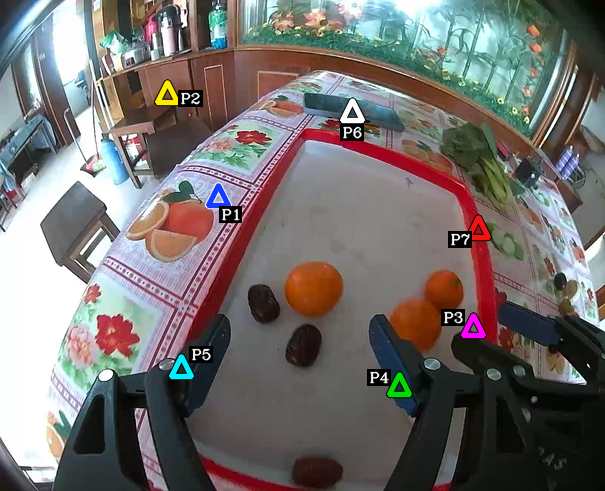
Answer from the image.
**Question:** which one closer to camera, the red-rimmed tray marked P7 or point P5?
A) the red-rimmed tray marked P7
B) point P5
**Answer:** B

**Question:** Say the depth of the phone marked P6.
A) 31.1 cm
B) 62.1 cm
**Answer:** A

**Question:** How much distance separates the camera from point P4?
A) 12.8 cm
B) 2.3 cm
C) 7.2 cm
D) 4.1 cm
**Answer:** C

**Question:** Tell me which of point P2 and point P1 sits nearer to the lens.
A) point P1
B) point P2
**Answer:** A

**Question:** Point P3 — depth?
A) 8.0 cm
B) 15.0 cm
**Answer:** B

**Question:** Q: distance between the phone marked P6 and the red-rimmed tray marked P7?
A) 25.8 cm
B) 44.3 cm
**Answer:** A

